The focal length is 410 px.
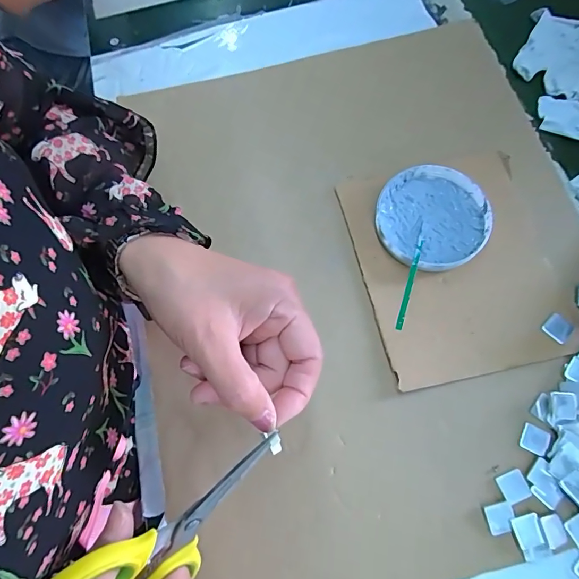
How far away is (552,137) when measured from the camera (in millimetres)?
423

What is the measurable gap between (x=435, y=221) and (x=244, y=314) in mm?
237

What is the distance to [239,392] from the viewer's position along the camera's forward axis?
210 millimetres

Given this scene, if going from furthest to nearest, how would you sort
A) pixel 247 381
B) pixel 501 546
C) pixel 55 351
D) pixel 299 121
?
pixel 299 121, pixel 501 546, pixel 247 381, pixel 55 351

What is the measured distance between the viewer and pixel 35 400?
0.175 metres

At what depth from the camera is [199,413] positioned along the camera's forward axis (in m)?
0.334

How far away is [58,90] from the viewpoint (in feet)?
0.958

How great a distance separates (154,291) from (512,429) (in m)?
0.291

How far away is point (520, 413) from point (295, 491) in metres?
0.190

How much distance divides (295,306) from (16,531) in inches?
6.42

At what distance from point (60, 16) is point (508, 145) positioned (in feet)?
2.149

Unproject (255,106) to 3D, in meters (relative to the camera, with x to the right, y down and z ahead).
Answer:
(-0.040, -0.215, 0.478)

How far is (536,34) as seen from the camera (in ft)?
1.506

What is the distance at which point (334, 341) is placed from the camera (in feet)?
1.118

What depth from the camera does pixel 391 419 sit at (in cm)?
32.6

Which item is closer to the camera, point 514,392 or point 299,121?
point 514,392

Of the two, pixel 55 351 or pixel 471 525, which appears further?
pixel 471 525

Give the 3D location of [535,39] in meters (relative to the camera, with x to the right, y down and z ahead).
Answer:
(0.276, -0.281, 0.458)

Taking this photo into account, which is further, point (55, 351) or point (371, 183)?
point (371, 183)

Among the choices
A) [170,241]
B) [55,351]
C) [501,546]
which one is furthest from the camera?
[501,546]

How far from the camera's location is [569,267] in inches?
14.29

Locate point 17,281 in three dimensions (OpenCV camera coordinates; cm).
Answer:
(-11.4, -0.3, 17.0)

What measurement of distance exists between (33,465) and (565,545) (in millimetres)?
351
